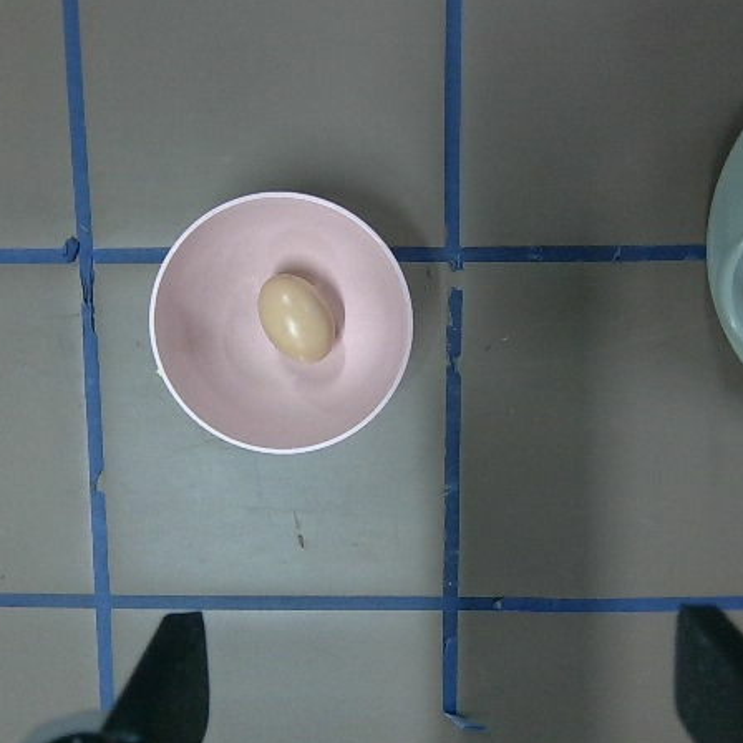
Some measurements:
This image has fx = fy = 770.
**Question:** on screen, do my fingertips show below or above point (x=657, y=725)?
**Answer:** Above.

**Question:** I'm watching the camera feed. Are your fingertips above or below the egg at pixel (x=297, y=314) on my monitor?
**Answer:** Below.

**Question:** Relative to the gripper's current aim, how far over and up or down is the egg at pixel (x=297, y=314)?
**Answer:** Left 0.060 m, then up 0.049 m.

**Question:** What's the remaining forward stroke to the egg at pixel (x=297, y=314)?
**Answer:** 0.306 m.

